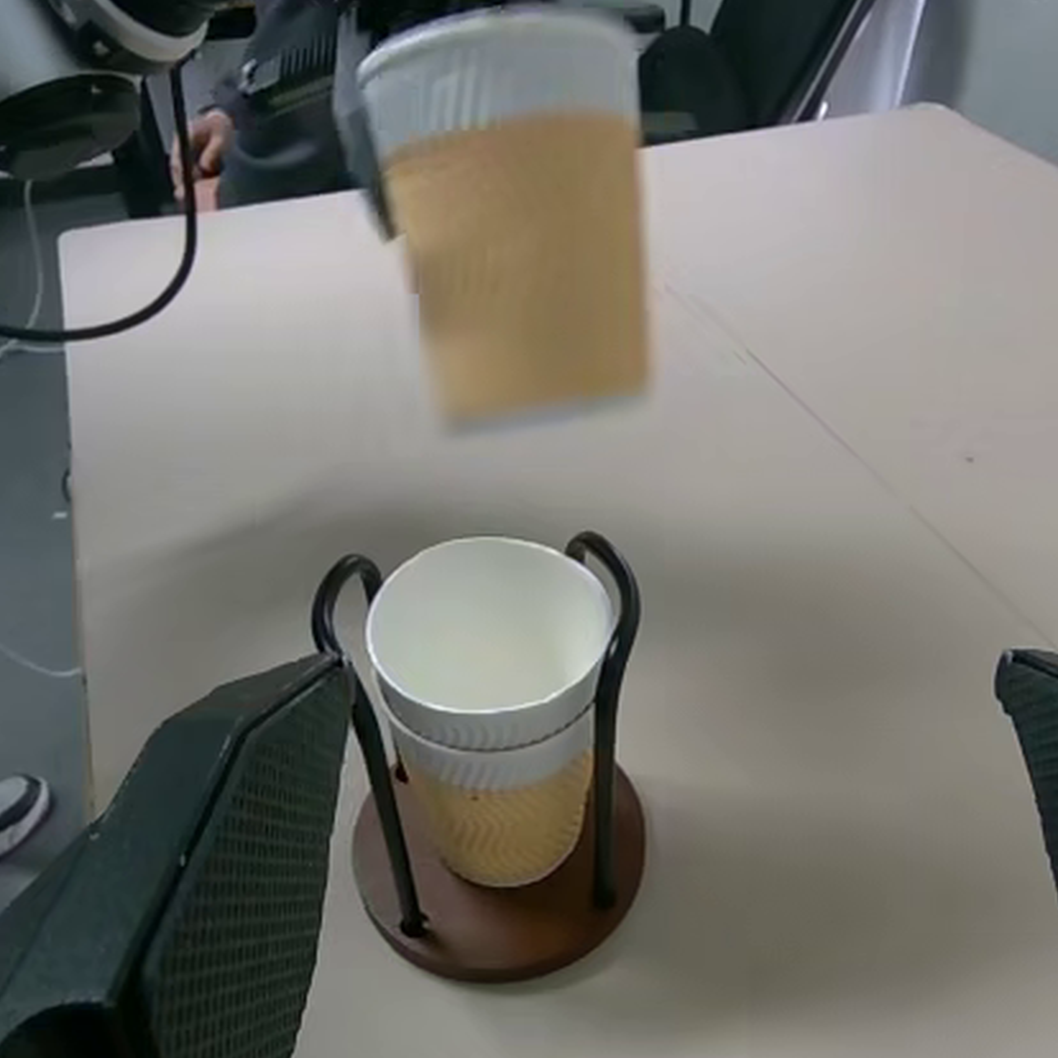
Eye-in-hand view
The top cup @ (x=489, y=629) measures 6.6 centimetres across.
The direct distance between the top cup @ (x=489, y=629) and the holder @ (x=476, y=931) works out to 10.6 centimetres.
The camera is separated from the holder @ (x=476, y=931) by 33.2 centimetres.
